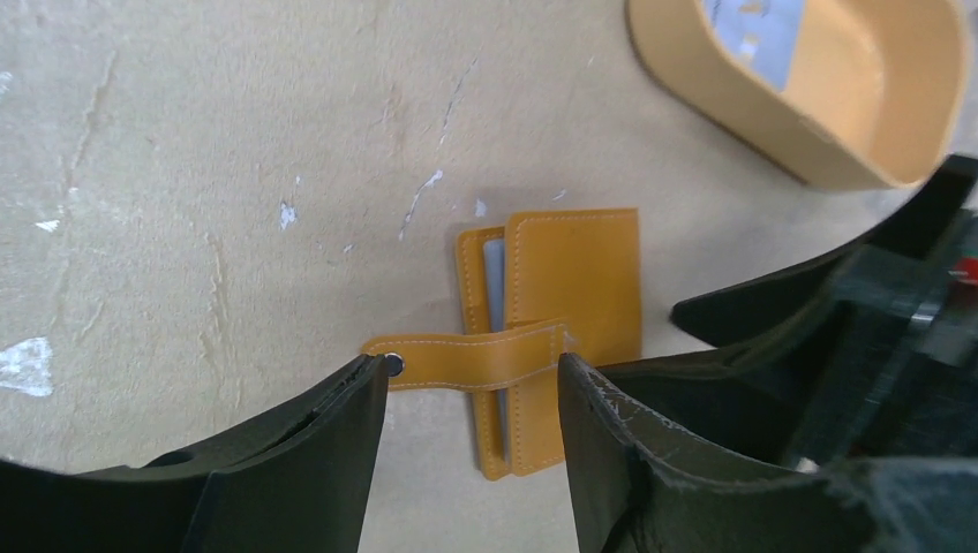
Operator: how far from the card holder seen at (x=572, y=296) are the gripper tips right now
(Unit: centimeters)
Robot: 6.3 cm
